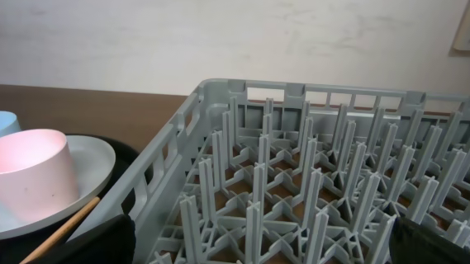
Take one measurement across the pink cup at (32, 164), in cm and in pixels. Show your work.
Physical size ≈ 9.8 cm
Edge pixels: (26, 130), (43, 218)
Size in pixels = √((43 - 26)² + (218 - 130)²) = 90 px
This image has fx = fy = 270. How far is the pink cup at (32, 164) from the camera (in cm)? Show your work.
Distance = focal length · physical size / size in pixels = 270 · 9.8 / 90 = 29.4 cm
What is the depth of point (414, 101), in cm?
42.2
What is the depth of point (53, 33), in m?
0.592
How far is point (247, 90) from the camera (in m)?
0.444
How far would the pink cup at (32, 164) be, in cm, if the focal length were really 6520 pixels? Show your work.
Distance = focal length · physical size / size in pixels = 6520 · 9.8 / 90 = 710.0 cm
